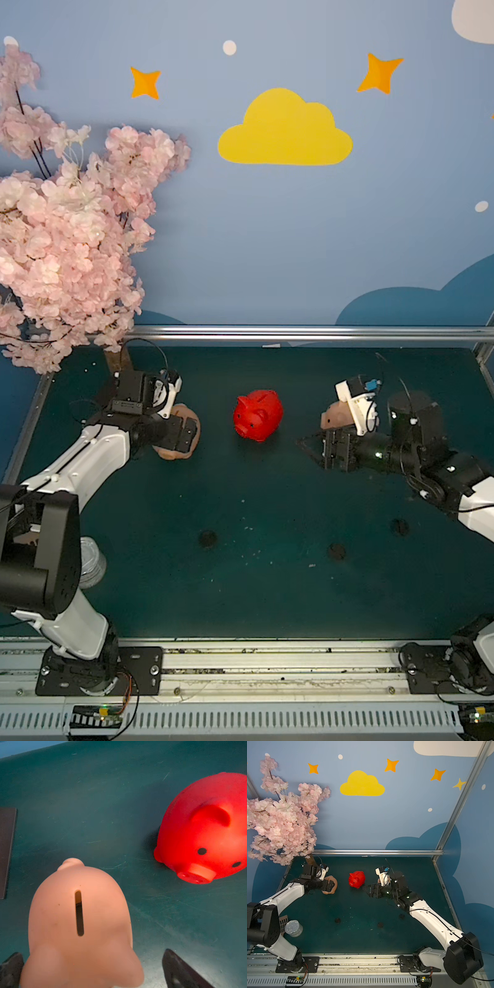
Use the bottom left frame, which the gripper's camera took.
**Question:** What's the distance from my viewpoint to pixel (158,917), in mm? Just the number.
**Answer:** 213

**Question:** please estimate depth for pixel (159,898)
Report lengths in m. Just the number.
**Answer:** 0.221

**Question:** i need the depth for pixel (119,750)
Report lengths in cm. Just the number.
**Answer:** 28.3

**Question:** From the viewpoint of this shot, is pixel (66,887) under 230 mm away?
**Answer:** Yep

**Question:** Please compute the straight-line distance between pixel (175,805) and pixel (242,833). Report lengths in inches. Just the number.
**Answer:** 2.7

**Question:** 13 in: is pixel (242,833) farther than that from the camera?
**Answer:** Nope

